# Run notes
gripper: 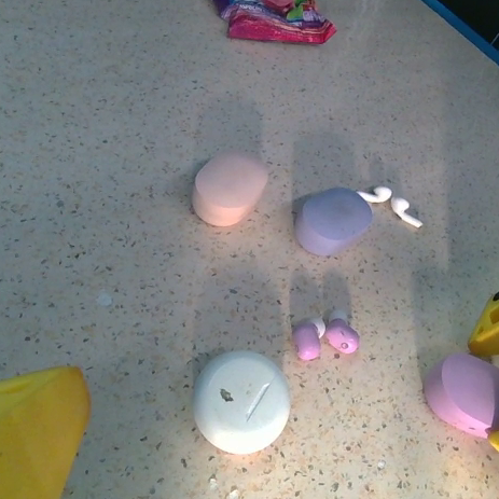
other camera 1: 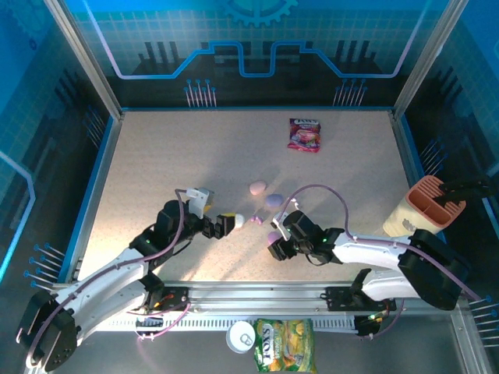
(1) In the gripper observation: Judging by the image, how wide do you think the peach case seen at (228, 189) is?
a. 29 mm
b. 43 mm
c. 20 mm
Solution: b. 43 mm
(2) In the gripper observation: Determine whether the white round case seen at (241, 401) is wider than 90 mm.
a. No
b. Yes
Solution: a. No
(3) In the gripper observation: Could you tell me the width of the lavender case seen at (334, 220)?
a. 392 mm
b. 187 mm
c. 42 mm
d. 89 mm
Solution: c. 42 mm
